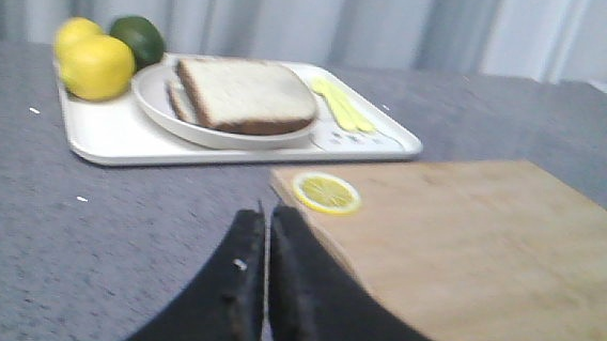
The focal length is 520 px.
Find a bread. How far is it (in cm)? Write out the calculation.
Pixel: (247, 96)
Edges: (169, 91), (316, 101)
Span in the image = √((316 - 169)² + (101 - 91)²) = 147 px
True span ≈ 15.9 cm
Distance = focal length × true span / span in the image = 520 × 15.9 / 147 = 56.2 cm
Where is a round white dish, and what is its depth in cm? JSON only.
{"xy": [150, 91], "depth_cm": 57.3}
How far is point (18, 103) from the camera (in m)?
0.527
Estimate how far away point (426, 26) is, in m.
0.940
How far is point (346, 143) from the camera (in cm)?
58.4
